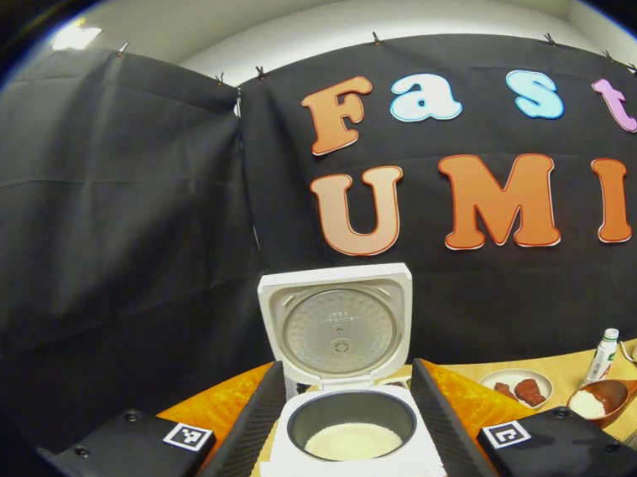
What is the depth value of the pot near x=352, y=440? No need to be exact. 36 cm
Depth of the surface at x=127, y=248 from the viewer? No need to be exact. 56 cm
From the camera's point of view, is the surface at x=366, y=419 more than 17 cm away? Answer yes or no. yes
